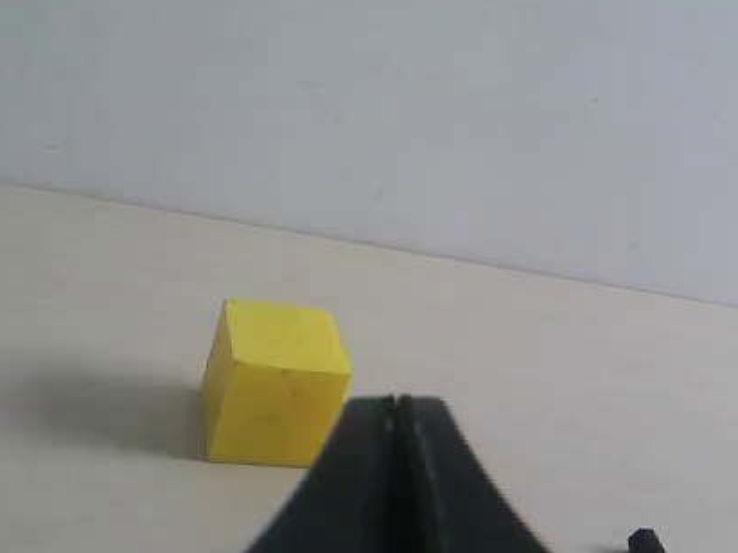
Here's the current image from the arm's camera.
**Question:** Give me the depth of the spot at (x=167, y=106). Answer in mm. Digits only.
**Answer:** 653

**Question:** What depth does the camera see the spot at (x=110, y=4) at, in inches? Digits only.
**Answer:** 24.1

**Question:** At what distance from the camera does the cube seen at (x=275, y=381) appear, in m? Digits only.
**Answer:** 0.437

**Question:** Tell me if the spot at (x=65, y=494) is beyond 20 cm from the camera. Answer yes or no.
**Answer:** Yes.

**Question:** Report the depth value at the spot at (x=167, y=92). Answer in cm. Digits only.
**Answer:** 64.8

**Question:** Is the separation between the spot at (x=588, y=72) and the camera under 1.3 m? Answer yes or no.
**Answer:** Yes.

